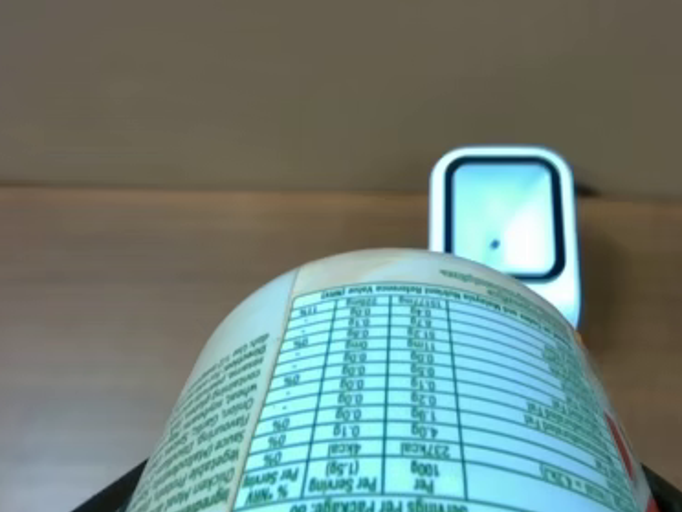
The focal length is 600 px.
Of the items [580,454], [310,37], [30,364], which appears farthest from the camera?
[30,364]

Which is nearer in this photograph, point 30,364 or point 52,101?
point 30,364

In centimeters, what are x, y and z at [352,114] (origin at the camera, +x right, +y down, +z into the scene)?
(1.0, -10.3, 43.8)

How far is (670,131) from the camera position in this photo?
403mm

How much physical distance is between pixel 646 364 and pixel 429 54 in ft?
0.814

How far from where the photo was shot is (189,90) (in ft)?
1.467

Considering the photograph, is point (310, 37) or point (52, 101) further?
point (52, 101)

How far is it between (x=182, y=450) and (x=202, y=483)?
0.033ft

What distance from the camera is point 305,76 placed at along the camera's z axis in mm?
420

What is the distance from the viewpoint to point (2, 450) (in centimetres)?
39.3

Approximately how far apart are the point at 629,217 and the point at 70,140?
454mm

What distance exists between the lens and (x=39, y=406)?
0.410 meters

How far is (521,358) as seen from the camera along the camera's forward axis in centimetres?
7.6

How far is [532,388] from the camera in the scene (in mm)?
71

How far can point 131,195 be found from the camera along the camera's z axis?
0.530 m

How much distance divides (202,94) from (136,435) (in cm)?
24.2

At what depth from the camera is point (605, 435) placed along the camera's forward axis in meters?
0.073

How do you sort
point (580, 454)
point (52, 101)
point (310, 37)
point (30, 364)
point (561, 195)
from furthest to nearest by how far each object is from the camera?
1. point (52, 101)
2. point (30, 364)
3. point (310, 37)
4. point (561, 195)
5. point (580, 454)

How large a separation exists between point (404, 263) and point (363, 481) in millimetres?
42

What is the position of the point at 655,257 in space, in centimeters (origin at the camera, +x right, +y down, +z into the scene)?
(23.3, 0.1, 42.0)

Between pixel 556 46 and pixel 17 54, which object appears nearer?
pixel 556 46

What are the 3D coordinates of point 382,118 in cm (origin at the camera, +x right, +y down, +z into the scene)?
(3.1, -10.1, 43.7)

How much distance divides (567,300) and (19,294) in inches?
15.81
